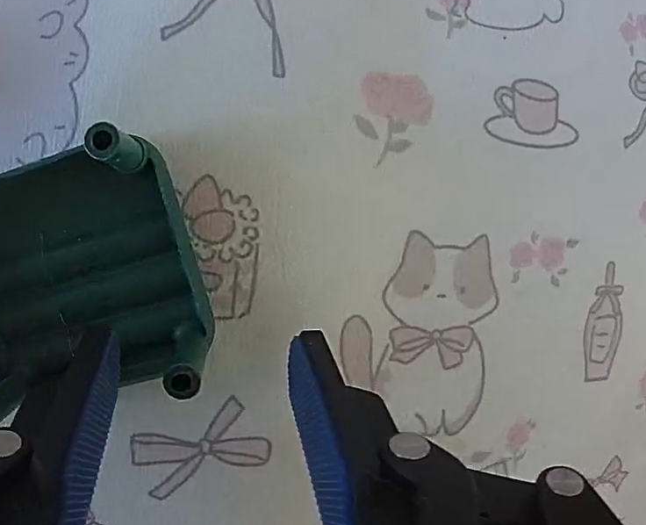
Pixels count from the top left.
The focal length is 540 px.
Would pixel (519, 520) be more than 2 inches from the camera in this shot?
Yep.
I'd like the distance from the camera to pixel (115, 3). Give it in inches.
5.3 inches.
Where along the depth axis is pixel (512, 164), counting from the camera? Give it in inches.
6.0 inches.
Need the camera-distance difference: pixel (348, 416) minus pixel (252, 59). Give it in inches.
-2.1 inches.
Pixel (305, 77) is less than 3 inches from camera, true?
Nope.
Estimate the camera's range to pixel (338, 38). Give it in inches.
5.6 inches.
